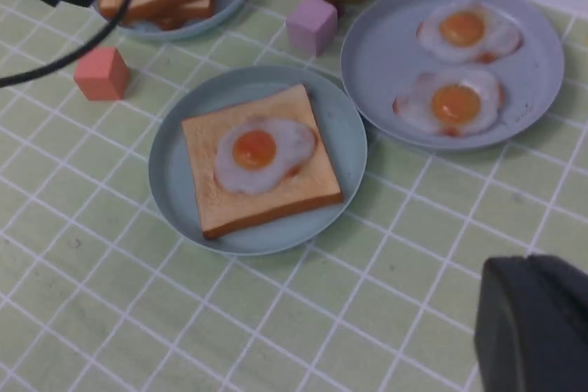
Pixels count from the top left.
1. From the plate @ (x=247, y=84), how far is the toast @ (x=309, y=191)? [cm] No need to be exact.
~14 cm
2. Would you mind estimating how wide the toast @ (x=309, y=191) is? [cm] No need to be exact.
~11 cm
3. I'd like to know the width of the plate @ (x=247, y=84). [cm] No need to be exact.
~19 cm
